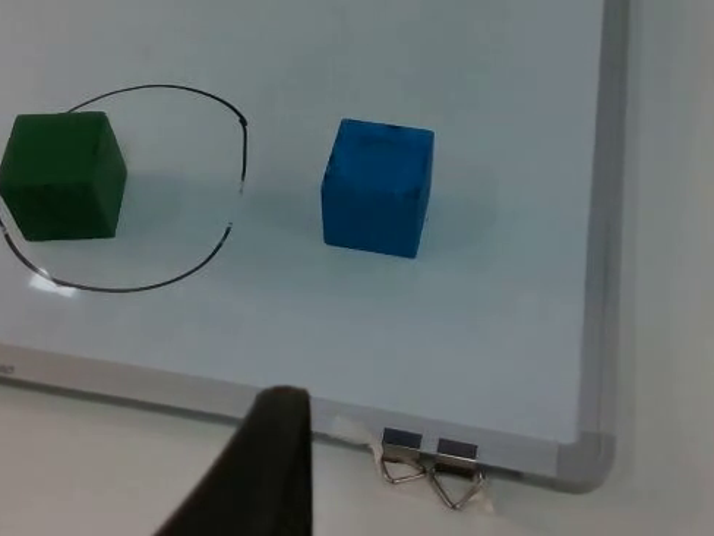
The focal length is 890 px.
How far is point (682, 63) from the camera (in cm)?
56.8
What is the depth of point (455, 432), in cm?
40.6
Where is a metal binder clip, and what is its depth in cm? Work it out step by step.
Pixel: (400, 444)
Opposite edges: (379, 458), (418, 451)
Size in pixels = √((418 - 379)² + (458 - 451)²) = 40 px
Physical size ≈ 1.8 cm
Distance = focal length × physical size / size in pixels = 890 × 1.8 / 40 = 40.0 cm
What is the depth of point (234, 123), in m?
0.546
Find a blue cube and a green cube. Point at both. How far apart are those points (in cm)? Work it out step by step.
Blue cube: at (376, 177), depth ≈ 44.4 cm
Green cube: at (62, 173), depth ≈ 45.8 cm
Difference in the image plane ≈ 16.0 cm
Depth difference = 45.8 - 44.4 = 1.4 cm
Straight-line distance = √(difference in the image plane² + depth difference²) = √(16.0² + 1.4²) = 16.1 cm
